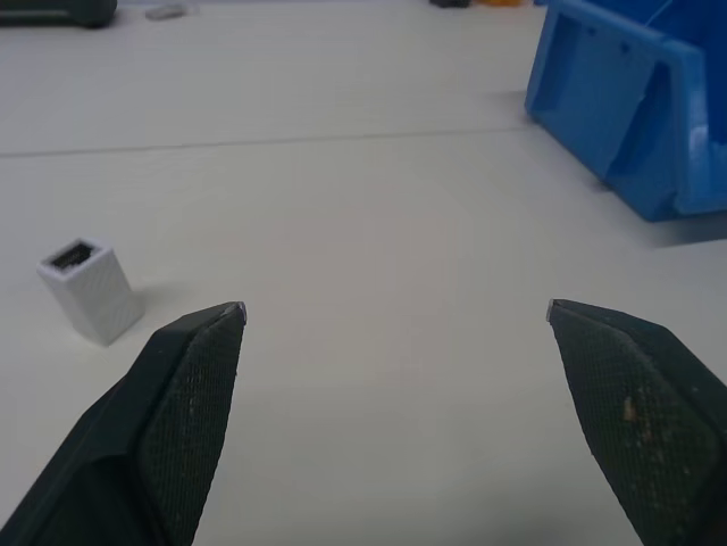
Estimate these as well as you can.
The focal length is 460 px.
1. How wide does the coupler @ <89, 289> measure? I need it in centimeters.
3
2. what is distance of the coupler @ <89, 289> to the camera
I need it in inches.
7
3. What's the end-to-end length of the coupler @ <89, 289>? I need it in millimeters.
42
